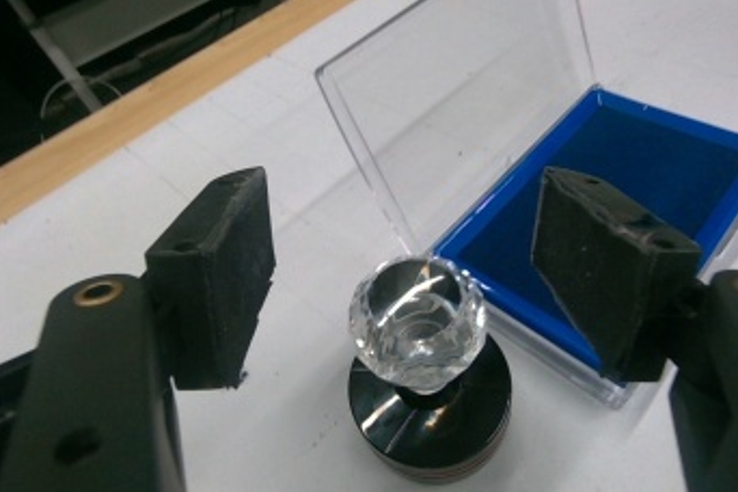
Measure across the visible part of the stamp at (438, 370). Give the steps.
True size ~ 5.1 cm
Opposite edges: (350, 370), (508, 370)
Apparent size = 508 - 350 = 158 px
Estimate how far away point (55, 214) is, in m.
0.269
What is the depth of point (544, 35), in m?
0.230
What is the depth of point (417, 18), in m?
0.169
